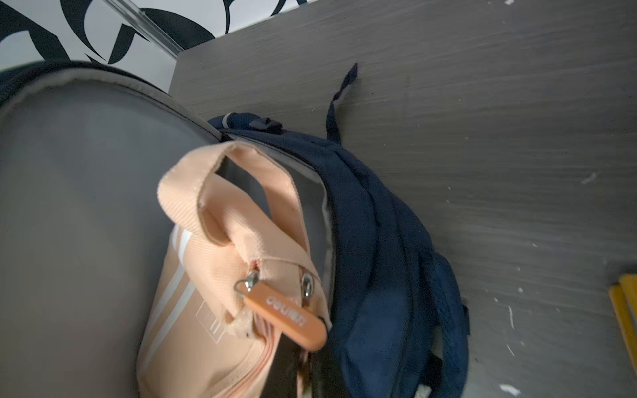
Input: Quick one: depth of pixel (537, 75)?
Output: 231 millimeters
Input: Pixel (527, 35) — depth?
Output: 243 millimeters
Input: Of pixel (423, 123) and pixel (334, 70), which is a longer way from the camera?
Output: pixel (334, 70)
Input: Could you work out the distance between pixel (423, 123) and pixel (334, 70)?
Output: 169 millimeters
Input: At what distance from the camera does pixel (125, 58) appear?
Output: 568 millimeters
